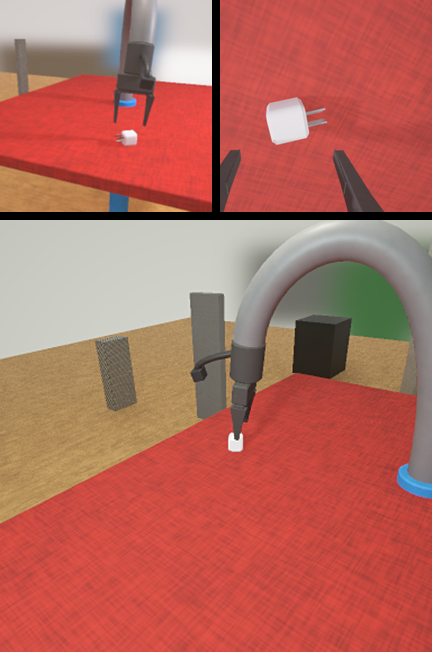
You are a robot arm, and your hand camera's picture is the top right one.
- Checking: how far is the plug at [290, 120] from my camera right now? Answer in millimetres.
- 139 mm, roughly.
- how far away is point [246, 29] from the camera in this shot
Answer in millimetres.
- Maybe 132 mm.
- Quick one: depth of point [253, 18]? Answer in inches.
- Around 5.2 in.
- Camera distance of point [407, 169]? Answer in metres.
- Somewhere near 0.244 m.
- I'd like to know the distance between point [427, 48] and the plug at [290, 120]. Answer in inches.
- Close to 6.1 in.
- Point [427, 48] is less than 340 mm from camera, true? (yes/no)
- Yes.
